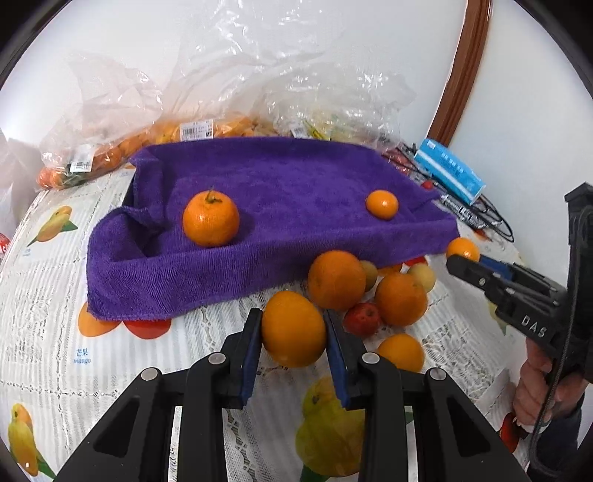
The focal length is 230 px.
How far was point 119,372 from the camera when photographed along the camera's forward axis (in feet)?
0.32

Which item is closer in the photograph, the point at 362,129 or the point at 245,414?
the point at 245,414

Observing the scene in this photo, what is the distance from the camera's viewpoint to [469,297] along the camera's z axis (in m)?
0.19

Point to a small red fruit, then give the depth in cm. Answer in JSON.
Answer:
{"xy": [362, 319], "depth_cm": 13.6}

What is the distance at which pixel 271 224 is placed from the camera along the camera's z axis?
0.20 m

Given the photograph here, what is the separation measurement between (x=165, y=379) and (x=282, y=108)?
0.35m

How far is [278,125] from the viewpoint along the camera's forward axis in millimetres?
305

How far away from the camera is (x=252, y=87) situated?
26.2 cm

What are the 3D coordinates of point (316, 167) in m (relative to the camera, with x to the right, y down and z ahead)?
(0.034, -0.130, 0.309)

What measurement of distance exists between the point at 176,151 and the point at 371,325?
0.28m

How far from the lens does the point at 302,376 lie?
122 millimetres

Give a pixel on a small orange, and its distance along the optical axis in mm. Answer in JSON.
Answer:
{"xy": [381, 204], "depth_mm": 228}

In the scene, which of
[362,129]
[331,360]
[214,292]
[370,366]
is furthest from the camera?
[362,129]

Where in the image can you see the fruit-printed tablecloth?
(44, 297)

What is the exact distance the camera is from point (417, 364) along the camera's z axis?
0.11m

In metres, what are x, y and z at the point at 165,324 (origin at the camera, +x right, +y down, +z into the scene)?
(-0.082, 0.043, 0.127)

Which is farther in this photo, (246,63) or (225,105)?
(225,105)

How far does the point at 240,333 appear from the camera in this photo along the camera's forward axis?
98 mm

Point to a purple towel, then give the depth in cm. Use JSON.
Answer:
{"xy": [278, 178], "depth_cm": 26.5}

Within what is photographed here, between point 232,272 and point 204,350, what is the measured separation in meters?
0.05

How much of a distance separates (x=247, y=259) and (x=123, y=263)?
77 mm

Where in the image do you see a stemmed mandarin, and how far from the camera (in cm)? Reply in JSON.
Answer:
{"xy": [210, 219], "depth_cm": 14.9}
